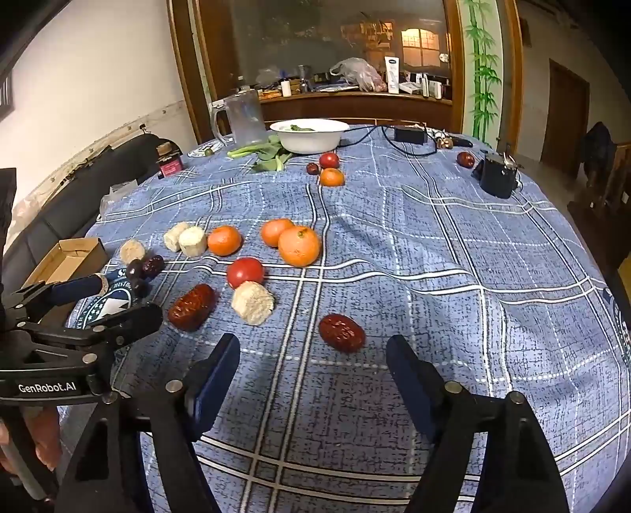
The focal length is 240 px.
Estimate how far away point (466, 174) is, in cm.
32.7
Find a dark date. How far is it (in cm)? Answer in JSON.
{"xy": [189, 310], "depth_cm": 16.7}
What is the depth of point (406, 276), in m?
0.19
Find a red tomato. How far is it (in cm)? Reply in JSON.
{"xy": [244, 269], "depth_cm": 18.7}
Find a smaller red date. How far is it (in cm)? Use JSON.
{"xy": [340, 332], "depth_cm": 14.5}
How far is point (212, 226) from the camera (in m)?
0.28
